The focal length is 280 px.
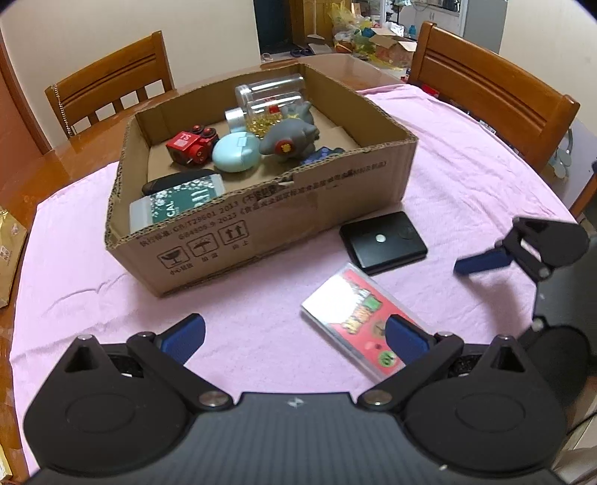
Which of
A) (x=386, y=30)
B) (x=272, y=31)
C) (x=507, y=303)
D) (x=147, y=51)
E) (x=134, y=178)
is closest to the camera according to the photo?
(x=507, y=303)

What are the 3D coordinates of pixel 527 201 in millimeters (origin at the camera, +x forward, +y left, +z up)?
(256, -294, 63)

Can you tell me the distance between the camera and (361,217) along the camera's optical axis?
25.1 cm

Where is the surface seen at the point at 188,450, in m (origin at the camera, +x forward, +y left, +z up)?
(0.041, 0.021, -0.039)

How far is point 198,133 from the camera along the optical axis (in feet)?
0.947

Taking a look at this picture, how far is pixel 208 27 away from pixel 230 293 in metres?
2.032

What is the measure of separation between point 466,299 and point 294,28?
4.110m

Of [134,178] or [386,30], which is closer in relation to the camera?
[134,178]

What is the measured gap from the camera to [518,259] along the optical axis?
145 mm

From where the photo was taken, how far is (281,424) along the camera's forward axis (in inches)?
2.01

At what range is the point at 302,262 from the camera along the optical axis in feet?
0.756

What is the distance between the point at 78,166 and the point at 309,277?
1.474ft

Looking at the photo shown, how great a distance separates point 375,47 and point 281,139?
3323 millimetres

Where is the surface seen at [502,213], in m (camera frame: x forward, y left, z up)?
(0.246, -0.232, 0.043)

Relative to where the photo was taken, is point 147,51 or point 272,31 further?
point 272,31

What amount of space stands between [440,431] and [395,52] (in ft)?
10.949

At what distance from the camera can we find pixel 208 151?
11.27 inches

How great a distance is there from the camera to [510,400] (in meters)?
0.046

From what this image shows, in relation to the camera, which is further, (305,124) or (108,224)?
(305,124)

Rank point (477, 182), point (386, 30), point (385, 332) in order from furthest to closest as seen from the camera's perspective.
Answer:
point (386, 30)
point (477, 182)
point (385, 332)

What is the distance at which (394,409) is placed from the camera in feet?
0.185

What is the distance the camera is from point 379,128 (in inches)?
9.56

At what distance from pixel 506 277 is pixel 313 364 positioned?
196 mm
